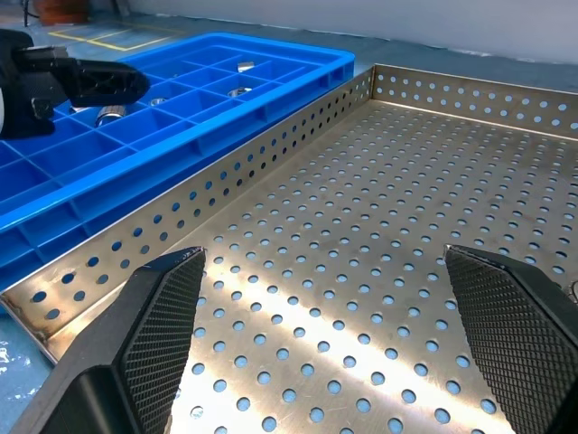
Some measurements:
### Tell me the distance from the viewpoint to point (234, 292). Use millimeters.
227 mm

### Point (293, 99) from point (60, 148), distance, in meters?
0.212 m

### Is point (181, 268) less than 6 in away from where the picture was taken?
yes

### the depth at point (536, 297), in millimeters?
68 mm

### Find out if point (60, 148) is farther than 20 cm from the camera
yes

